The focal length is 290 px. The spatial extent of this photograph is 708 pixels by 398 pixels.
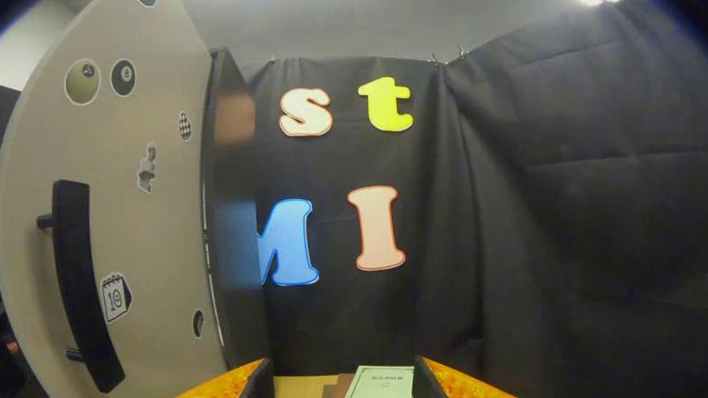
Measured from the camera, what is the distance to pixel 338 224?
0.922 metres

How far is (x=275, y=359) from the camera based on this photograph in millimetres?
791

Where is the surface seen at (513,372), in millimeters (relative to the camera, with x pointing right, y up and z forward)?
(504, -568, 617)

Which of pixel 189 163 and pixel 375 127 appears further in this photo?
pixel 375 127

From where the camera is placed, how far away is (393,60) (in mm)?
1124

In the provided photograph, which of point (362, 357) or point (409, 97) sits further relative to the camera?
point (409, 97)

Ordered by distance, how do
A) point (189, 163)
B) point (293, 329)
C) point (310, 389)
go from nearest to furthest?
1. point (189, 163)
2. point (310, 389)
3. point (293, 329)

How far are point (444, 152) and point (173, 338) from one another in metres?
0.990

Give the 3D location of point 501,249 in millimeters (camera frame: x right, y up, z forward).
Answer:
(450, -157, 774)

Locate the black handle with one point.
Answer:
(79, 288)

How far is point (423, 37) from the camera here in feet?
3.980

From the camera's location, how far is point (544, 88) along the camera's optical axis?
656 mm

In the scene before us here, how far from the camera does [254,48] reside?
1.085m

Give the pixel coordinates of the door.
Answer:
[124,219]

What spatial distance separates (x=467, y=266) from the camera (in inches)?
34.06

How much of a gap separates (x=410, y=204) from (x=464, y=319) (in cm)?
48.4

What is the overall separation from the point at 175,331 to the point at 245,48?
1311 mm

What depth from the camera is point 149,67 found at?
0.766 feet

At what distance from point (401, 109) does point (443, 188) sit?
38.4cm
